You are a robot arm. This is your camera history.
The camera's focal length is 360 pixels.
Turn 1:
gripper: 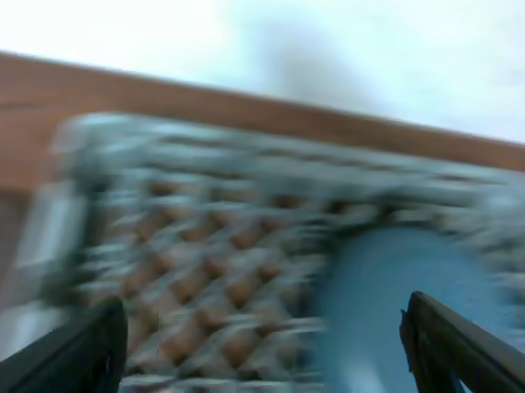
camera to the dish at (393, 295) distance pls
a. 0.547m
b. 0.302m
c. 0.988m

b.

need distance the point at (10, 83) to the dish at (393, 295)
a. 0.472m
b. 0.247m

a.

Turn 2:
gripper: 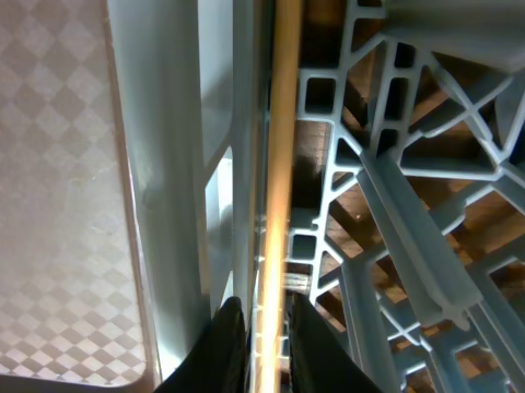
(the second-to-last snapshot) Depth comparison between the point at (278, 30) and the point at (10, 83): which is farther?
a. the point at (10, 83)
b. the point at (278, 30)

a.

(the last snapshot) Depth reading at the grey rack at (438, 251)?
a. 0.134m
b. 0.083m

b.

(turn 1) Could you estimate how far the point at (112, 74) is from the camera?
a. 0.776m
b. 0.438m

b.

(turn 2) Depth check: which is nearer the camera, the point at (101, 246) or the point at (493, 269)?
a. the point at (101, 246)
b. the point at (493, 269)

b.

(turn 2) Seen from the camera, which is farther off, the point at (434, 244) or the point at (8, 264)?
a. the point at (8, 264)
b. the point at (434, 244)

a.

